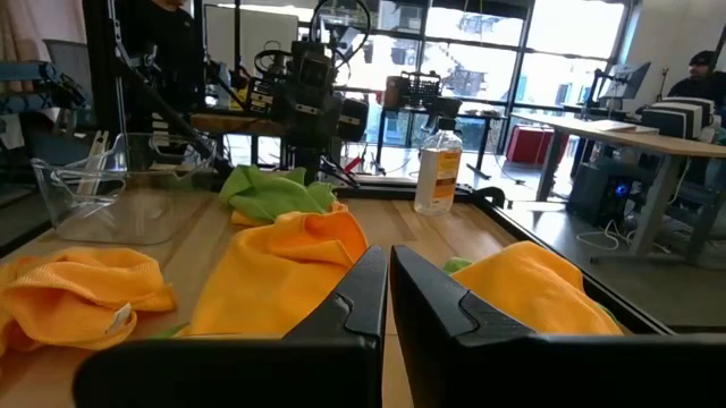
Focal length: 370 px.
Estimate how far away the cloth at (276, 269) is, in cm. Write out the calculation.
Real span ≈ 16.7 cm
Opposite edges: (217, 333), (329, 213)
Span in pixels = √((329 - 217)² + (333 - 213)²) = 164 px
Depth = focal length · real span / span in pixels = 370 · 16.7 / 164 = 37.7 cm
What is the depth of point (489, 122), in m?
4.53
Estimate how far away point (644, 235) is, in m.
3.07
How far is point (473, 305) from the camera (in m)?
0.07
